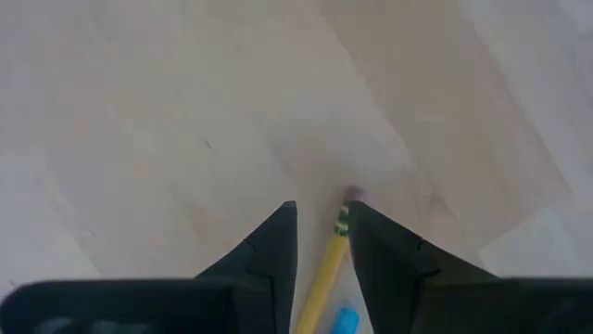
[INFO] alignment offset from the gripper's centerline to the yellow pencil at 326,264: 0.1 centimetres to the right, then 2.1 centimetres down
